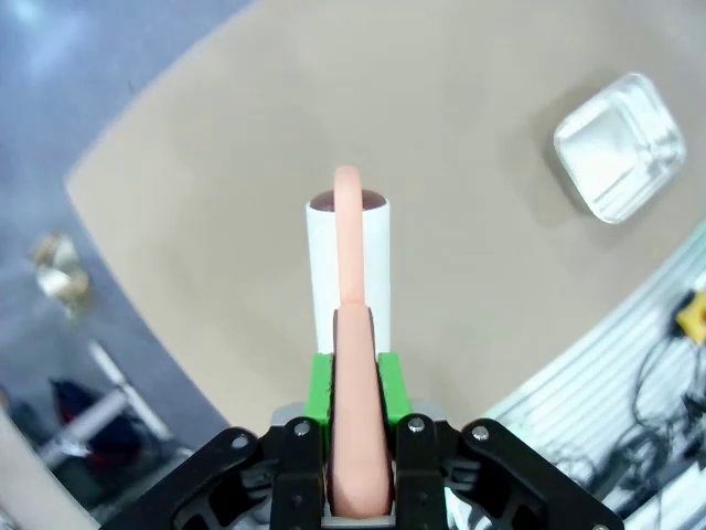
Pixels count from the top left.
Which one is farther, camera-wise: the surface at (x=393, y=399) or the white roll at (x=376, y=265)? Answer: white roll at (x=376, y=265)
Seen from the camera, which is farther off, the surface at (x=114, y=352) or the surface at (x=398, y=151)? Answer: surface at (x=114, y=352)
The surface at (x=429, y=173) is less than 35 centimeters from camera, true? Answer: no
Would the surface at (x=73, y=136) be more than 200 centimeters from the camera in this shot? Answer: no
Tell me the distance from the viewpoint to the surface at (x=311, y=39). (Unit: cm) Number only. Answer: 42.4
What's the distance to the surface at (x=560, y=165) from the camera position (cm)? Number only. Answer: 42.9
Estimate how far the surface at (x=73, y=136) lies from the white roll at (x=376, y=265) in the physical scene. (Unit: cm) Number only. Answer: 171.4
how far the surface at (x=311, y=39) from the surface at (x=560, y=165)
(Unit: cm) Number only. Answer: 33.6
